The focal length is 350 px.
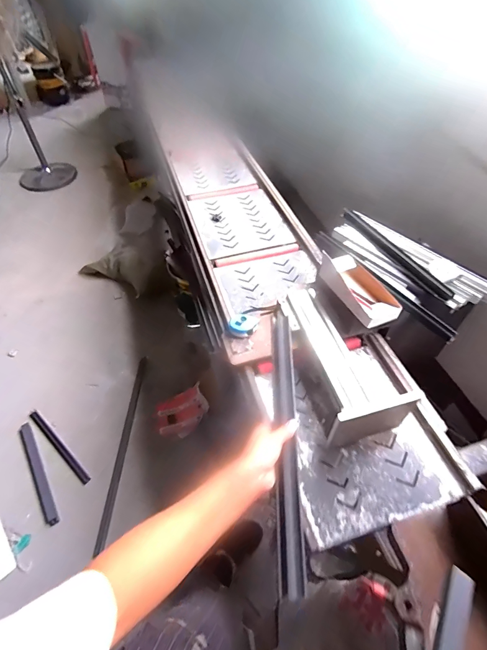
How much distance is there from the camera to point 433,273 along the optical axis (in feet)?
3.099

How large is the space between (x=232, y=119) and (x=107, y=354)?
127.6cm

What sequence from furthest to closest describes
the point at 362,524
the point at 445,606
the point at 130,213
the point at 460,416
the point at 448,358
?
the point at 130,213 > the point at 460,416 > the point at 448,358 > the point at 362,524 > the point at 445,606

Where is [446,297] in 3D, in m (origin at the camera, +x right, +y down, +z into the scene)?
(0.520, -0.071, 0.903)

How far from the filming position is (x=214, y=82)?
5.198 ft

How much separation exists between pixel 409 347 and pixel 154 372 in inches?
45.87

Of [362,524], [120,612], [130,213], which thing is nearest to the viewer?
[120,612]

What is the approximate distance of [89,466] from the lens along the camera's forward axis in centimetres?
143.0

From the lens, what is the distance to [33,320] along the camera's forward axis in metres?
1.912

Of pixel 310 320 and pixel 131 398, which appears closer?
pixel 310 320

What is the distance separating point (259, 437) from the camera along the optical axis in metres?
0.517

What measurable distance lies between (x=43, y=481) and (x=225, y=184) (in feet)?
4.676

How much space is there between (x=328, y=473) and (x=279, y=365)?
305 millimetres

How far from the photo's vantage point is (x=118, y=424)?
60.78 inches

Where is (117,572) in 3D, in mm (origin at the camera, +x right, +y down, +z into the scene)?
(-136, 267, 380)

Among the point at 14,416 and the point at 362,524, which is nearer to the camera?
the point at 362,524

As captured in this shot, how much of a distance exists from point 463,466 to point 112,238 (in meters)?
2.359

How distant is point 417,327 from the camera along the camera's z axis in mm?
1501

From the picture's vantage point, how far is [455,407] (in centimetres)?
145.5

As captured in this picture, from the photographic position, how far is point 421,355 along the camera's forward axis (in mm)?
1518

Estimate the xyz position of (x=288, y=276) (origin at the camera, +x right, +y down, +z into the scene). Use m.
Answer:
(0.146, -0.156, 1.139)

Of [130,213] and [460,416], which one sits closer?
[460,416]

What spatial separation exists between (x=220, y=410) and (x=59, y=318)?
3.561 ft
